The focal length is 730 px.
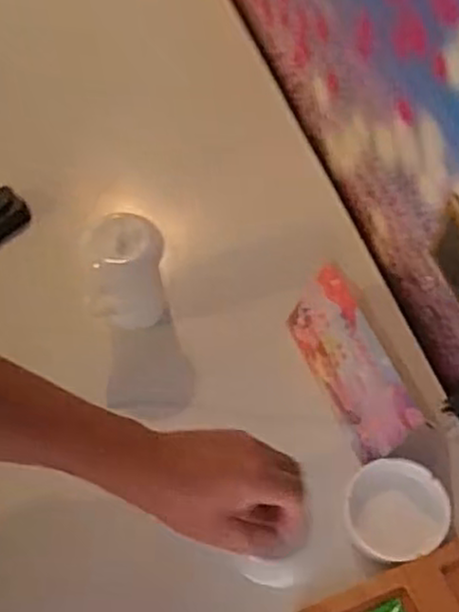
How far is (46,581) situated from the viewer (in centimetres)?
67.7

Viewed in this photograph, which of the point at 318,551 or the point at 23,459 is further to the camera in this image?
the point at 318,551

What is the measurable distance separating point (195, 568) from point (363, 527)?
16.6cm

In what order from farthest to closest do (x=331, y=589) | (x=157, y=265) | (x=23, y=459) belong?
1. (x=157, y=265)
2. (x=331, y=589)
3. (x=23, y=459)

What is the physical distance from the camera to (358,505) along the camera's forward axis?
683 mm

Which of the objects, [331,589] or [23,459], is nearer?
[23,459]

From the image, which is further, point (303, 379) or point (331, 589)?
point (303, 379)

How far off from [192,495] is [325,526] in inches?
8.30

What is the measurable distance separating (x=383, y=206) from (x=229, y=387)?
0.270 m

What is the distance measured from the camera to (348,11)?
0.822 metres

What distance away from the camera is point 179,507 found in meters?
0.513

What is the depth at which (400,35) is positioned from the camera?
70.5 cm

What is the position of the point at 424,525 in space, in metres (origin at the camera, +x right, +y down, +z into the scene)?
(0.185, 0.209, 0.662)

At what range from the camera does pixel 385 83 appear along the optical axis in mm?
770

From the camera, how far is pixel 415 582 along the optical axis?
0.633m

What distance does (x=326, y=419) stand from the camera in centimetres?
77.3

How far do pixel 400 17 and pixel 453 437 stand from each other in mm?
400

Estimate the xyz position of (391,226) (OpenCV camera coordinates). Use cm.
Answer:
(18.5, -8.7, 84.6)

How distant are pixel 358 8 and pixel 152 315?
1.234 ft

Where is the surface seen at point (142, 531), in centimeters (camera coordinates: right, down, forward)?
(-8.4, 22.0, 69.9)

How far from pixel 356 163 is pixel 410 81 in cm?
18.3

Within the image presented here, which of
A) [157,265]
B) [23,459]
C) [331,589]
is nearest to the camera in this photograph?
[23,459]

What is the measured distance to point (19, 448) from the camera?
0.518 meters
